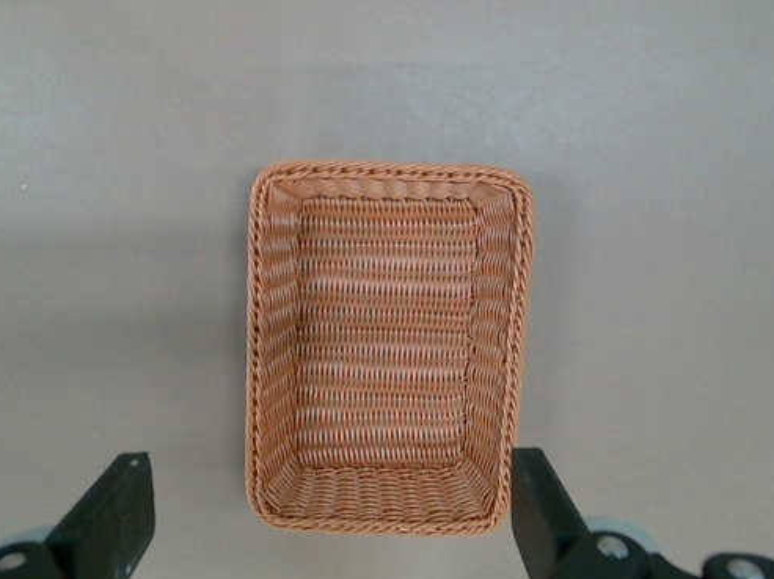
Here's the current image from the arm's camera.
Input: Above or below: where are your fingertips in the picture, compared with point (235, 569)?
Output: Above.
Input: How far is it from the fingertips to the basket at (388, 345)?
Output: 43.1 centimeters.
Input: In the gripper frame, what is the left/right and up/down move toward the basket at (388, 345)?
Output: 3.0 centimeters right and 9.3 centimeters down.
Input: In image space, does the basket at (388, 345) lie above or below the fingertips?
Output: Above.
